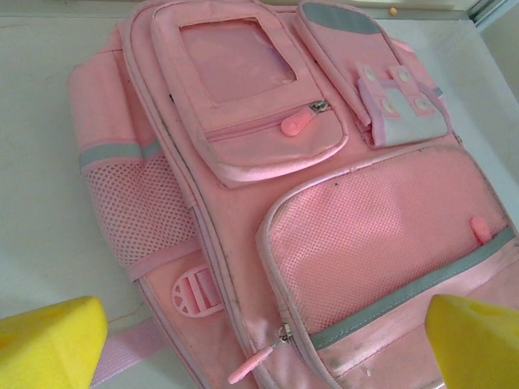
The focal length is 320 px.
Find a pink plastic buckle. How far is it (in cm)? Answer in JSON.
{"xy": [195, 296], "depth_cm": 21.5}
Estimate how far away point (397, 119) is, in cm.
26.2
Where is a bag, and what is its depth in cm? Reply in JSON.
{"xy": [290, 196], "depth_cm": 20.6}
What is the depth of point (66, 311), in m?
0.081
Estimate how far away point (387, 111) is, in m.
0.258
